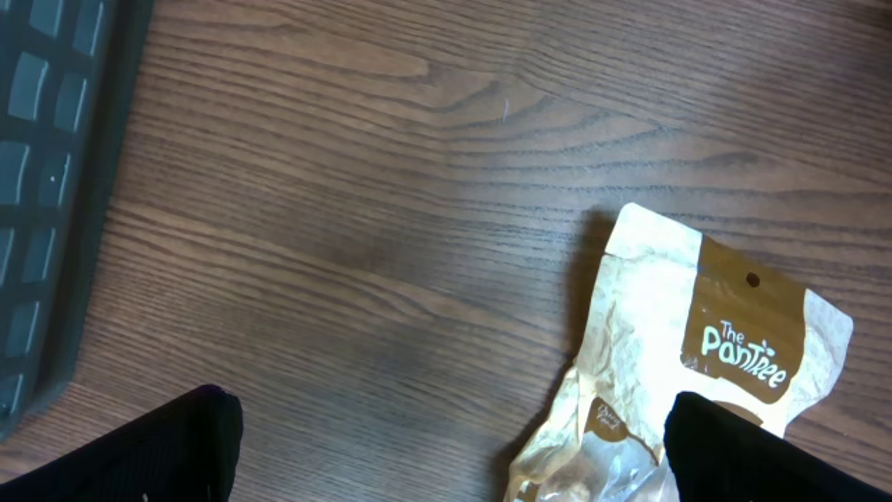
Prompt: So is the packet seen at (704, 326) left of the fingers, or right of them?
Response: Right.

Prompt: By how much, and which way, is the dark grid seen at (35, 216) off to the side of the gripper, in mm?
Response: Left 185 mm.

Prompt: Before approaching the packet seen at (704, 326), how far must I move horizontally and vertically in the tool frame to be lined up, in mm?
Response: Right 117 mm, then down 48 mm.

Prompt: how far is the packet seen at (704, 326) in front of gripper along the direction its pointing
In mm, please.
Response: About 98 mm.

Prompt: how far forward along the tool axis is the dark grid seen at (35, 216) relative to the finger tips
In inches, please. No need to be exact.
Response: About 5 in.

